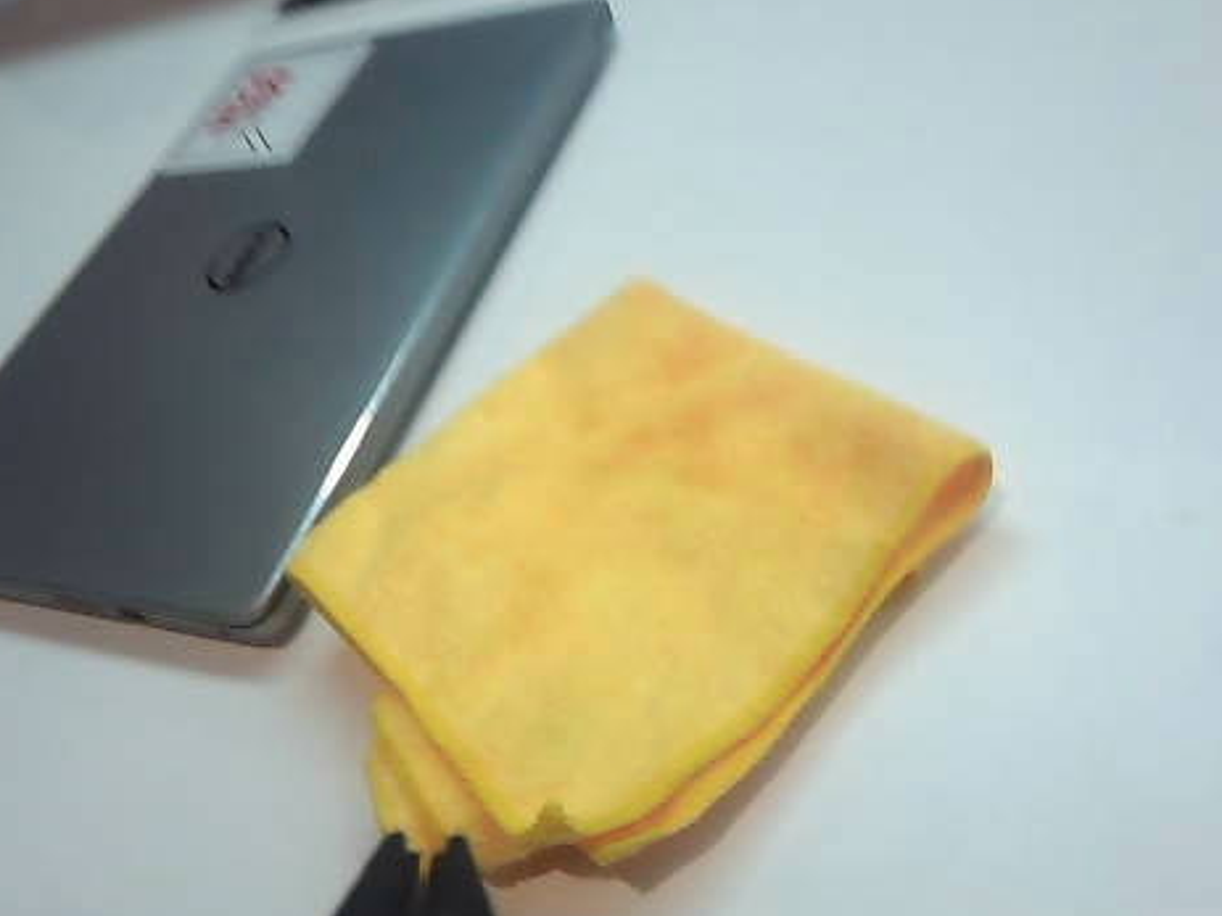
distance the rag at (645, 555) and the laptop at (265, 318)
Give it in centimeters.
Approximately 21.6 cm.
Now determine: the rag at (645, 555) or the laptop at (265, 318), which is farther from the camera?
Farther: the laptop
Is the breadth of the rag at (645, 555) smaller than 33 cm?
Yes
